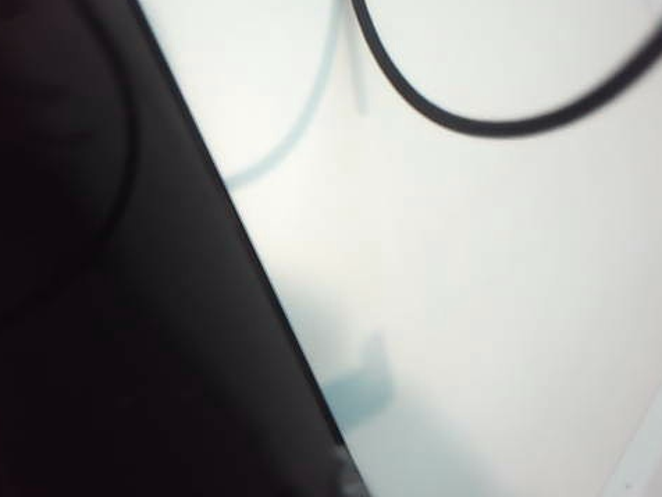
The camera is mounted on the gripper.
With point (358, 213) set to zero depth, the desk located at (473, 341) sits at 3.1 cm.
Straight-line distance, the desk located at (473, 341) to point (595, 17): 15.0 cm.
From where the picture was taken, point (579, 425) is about 23.1 cm away.
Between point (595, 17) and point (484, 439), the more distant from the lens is point (595, 17).
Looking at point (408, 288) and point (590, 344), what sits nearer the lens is point (408, 288).
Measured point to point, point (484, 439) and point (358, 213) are 8.3 cm apart.
